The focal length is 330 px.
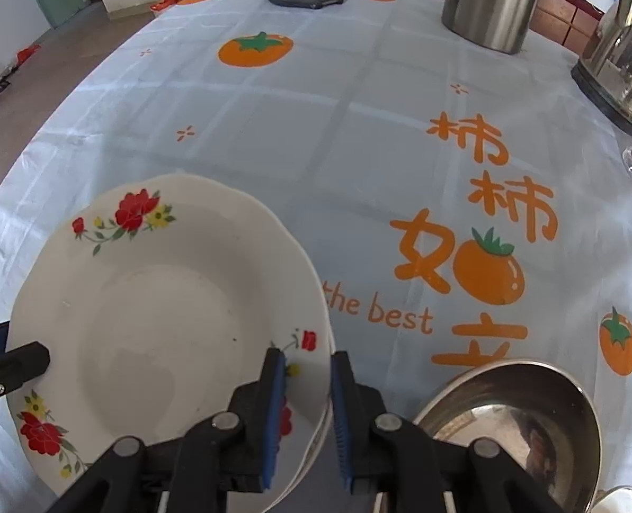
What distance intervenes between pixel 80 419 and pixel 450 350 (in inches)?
8.42

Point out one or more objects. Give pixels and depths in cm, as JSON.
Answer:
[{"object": "steel bowl", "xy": [508, 425], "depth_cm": 12.8}]

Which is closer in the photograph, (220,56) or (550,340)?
(550,340)

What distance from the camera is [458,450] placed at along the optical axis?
69 millimetres

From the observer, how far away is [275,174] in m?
0.24

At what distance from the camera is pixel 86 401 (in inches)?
4.98

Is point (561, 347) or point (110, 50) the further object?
point (110, 50)

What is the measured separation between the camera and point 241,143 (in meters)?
0.26

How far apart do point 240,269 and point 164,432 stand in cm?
8.8

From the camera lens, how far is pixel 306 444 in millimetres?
103

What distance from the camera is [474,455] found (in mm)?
61

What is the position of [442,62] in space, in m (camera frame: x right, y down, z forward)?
(0.149, -0.230, 0.311)

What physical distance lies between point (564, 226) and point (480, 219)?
89mm

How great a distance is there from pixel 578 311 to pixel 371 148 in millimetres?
209

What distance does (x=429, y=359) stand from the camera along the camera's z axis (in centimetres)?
17.8

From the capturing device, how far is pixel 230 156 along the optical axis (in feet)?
0.82

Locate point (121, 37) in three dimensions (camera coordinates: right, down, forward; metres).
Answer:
(-1.841, -2.181, 2.182)

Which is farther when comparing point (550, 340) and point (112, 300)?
point (550, 340)
